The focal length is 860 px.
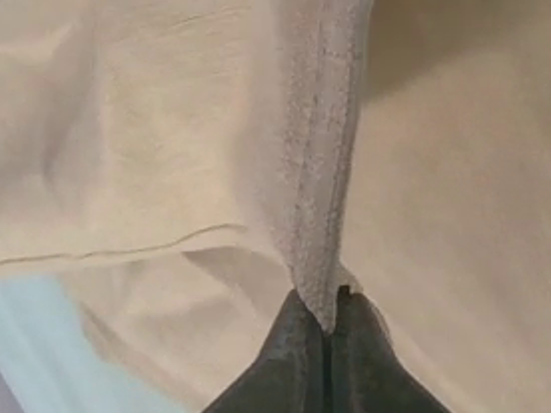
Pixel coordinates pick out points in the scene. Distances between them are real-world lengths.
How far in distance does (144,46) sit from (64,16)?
74mm

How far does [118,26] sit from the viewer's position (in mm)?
261

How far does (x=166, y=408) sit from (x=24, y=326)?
24.4 cm

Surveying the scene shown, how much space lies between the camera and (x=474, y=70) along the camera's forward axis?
0.212 metres

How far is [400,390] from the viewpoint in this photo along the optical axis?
0.096 m

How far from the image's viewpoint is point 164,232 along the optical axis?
0.301 m

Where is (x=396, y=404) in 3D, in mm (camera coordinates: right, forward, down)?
(13, 92, 21)

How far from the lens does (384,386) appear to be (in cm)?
9.7

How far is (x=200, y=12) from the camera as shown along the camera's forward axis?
0.756ft

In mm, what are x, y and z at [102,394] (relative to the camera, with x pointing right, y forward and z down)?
(-126, 648, 139)

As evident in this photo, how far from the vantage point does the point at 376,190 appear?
0.267m

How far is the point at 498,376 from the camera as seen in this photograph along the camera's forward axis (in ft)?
0.869

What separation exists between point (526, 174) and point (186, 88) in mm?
99

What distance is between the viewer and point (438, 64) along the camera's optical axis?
0.220 metres

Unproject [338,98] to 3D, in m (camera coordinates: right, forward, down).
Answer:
(0.010, 0.138, -0.017)
